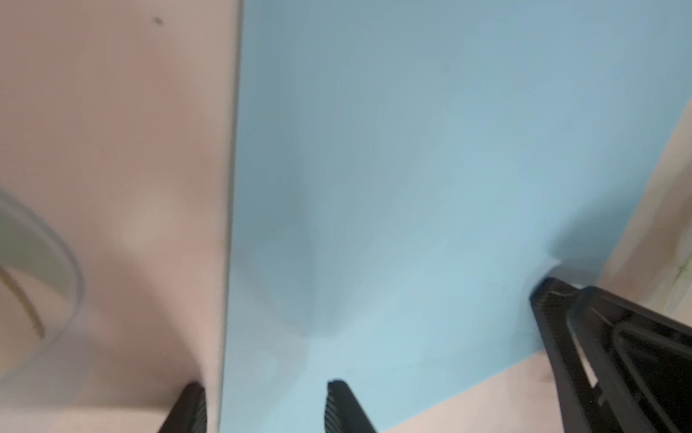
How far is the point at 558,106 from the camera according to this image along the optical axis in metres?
0.122

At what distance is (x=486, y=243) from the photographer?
13.6 cm

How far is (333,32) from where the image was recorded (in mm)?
71

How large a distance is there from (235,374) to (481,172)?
0.276 ft

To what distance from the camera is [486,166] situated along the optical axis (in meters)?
0.116

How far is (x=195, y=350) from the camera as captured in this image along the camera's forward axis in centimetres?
8.7

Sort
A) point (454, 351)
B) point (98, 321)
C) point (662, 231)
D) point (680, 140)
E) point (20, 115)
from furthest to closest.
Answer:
point (662, 231)
point (680, 140)
point (454, 351)
point (98, 321)
point (20, 115)

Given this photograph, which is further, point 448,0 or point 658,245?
point 658,245

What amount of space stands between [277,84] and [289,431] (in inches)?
4.02

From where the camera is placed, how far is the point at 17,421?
0.220ft

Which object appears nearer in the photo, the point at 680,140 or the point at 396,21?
the point at 396,21

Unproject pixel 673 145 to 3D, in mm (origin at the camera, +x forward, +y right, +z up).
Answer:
(190, 133, 29)

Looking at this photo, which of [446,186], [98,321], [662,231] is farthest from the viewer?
[662,231]

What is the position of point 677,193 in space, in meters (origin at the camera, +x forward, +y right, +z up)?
(0.221, 0.156, 0.012)

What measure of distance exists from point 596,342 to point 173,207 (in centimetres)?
17.0

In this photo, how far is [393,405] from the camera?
6.08 inches

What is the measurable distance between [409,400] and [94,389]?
0.386 feet

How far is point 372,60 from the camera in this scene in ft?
0.258

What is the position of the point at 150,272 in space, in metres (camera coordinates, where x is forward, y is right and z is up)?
(0.071, -0.039, -0.011)

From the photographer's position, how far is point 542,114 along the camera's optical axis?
0.119 meters

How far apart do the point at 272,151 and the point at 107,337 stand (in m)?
0.049
